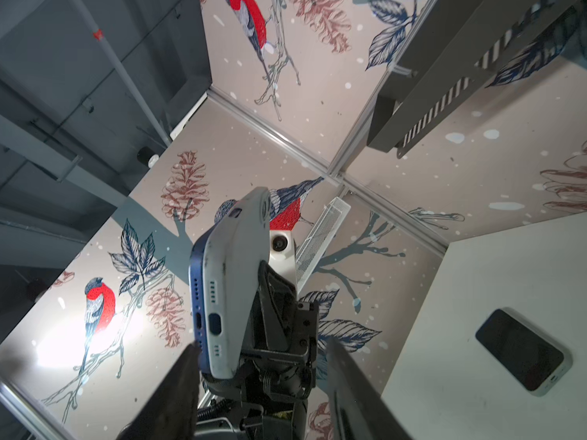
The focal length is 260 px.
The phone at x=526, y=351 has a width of 72 millimeters.
